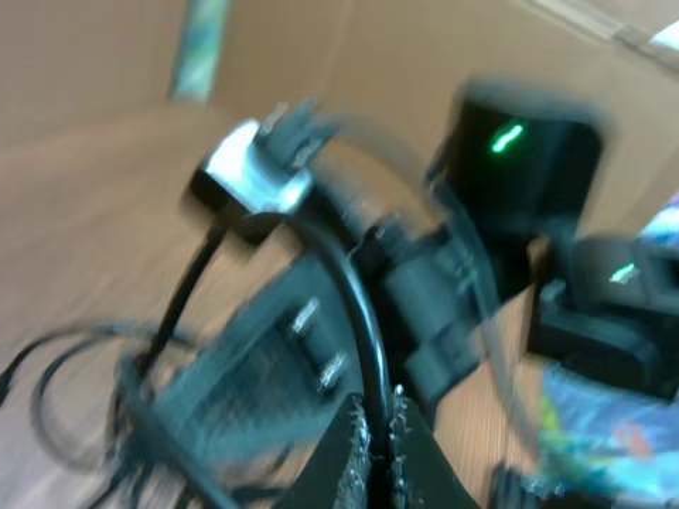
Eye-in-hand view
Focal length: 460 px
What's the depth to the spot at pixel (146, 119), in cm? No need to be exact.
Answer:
80 cm.
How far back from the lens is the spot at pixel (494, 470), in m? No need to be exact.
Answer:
0.52 m.
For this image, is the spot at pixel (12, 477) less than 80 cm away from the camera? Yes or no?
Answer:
Yes.
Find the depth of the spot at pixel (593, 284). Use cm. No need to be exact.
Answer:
20 cm.
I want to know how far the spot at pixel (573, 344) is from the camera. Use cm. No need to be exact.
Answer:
20 cm.
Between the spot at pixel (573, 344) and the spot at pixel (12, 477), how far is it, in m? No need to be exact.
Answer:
0.41 m.
